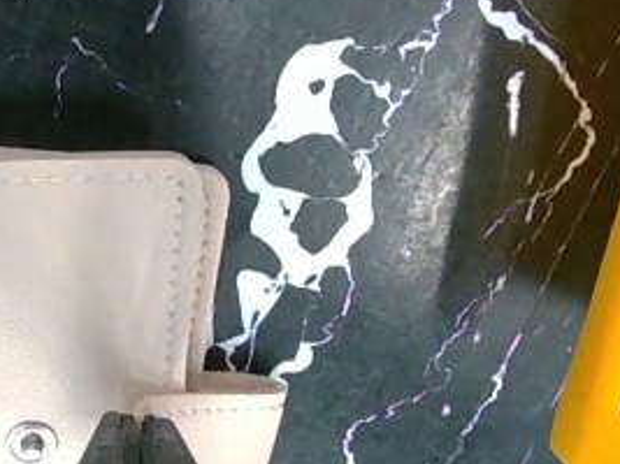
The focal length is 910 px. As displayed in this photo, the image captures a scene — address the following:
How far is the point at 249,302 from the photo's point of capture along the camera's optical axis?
166 mm

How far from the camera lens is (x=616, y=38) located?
0.536 ft

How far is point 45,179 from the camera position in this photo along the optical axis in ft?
0.437

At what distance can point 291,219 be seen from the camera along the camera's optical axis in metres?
0.161

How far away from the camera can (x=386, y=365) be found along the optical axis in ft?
0.589

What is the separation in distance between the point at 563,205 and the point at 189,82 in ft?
0.238

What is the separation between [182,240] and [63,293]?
2.1 cm

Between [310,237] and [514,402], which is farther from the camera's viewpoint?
[514,402]

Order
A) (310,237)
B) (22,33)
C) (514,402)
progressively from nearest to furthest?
(22,33), (310,237), (514,402)

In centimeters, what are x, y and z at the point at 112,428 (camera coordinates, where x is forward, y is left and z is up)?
(13.3, 3.0, -3.0)

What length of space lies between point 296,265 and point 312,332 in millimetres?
15

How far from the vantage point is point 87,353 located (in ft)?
0.474

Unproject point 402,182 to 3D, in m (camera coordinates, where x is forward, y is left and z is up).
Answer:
(0.164, -0.015, 0.008)

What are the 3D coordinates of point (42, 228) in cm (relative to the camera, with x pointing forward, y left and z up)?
(13.5, 4.1, 0.1)

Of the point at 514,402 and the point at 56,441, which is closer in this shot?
the point at 56,441

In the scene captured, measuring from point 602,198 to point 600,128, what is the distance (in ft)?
0.045

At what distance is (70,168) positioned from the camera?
13.4 centimetres

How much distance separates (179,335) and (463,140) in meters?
0.059

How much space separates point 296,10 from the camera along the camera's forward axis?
14.6cm

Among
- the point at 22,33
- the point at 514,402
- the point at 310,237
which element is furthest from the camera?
the point at 514,402

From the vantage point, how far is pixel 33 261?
0.449ft

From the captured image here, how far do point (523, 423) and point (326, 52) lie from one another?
9.2cm
